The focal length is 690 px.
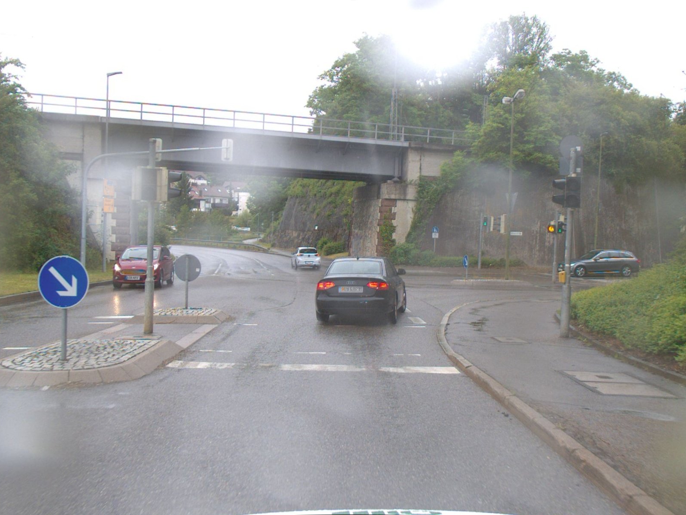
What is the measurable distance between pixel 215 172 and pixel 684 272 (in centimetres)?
4310

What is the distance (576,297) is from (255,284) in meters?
17.5

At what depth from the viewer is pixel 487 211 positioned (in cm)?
4515

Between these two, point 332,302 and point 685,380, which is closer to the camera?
point 685,380

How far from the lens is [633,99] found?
45.1 meters

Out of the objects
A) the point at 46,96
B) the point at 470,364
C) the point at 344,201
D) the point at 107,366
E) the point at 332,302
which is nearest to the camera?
the point at 107,366

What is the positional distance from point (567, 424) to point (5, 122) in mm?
33864

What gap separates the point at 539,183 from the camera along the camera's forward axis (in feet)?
145

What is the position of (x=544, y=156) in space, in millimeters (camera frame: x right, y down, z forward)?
(12520, -5949, 42756)

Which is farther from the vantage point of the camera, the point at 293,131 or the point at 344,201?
the point at 344,201

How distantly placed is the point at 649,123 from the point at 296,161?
2339 centimetres

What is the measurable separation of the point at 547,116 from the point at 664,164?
8.45 m

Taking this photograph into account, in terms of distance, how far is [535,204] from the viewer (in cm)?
4414

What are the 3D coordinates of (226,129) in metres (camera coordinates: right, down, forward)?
(-7.58, -7.90, 44.91)

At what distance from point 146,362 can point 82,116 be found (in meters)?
37.9

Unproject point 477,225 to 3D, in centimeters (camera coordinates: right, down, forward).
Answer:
(886, -200, 4544)

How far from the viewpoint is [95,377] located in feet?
26.5

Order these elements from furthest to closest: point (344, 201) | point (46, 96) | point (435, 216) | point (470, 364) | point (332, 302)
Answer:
point (344, 201), point (435, 216), point (46, 96), point (332, 302), point (470, 364)

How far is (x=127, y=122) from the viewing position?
43.5 metres

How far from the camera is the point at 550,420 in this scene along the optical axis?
6074 mm

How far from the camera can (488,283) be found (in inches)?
1247

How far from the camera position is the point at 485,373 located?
8.52 m

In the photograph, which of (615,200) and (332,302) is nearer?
(332,302)
